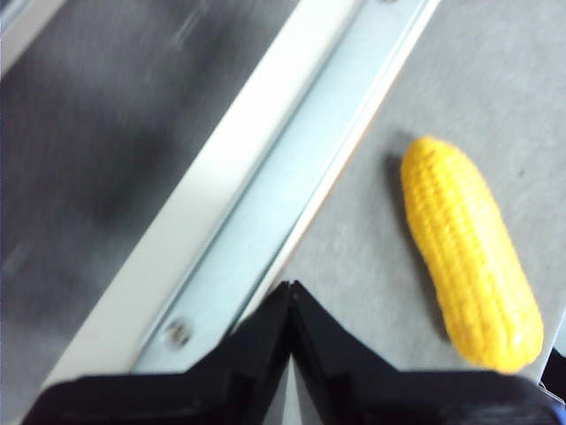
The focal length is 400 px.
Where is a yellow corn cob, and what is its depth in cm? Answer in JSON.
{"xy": [469, 266], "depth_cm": 21.1}
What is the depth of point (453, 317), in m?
0.225
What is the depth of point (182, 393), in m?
0.054
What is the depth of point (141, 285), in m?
0.117
